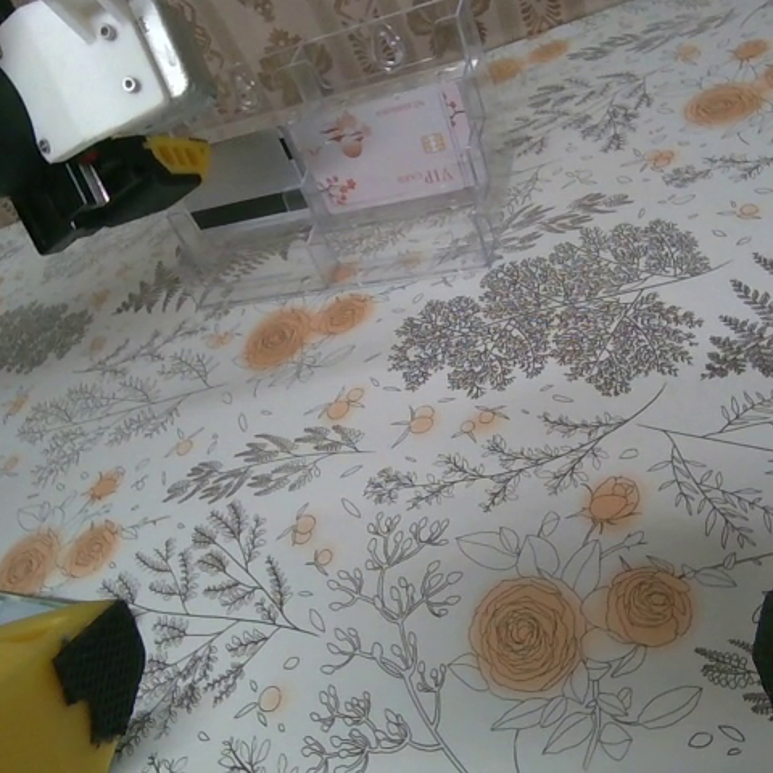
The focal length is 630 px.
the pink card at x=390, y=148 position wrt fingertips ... 2.7 cm to the left, 4.5 cm up, 28.4 cm forward
